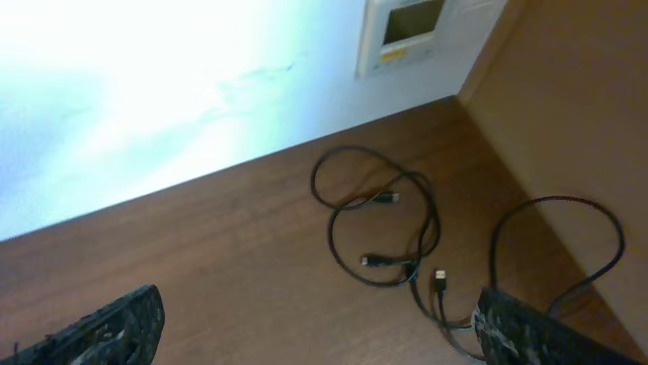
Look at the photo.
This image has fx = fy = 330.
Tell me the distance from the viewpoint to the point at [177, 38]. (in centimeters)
Roughly 33.4 centimeters.

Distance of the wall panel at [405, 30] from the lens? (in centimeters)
Roughly 42.7 centimeters.

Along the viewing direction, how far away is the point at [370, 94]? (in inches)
Somewhere near 21.6 inches.

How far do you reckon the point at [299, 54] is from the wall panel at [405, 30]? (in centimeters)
Around 14.3 centimeters, point to point.

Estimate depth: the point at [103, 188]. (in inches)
Approximately 19.2 inches.

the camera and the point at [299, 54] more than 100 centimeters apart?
No

